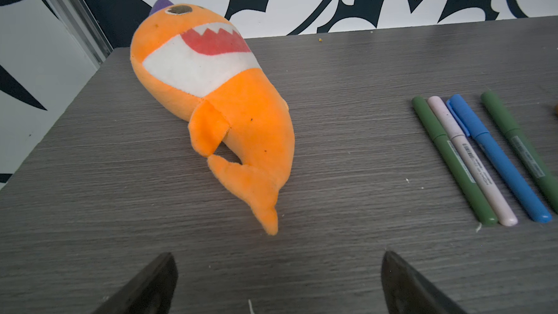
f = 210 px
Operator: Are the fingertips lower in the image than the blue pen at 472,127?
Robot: yes
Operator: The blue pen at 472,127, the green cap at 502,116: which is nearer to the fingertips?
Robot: blue pen
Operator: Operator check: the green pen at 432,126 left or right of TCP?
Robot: right
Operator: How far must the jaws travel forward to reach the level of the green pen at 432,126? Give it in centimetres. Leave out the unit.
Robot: 14
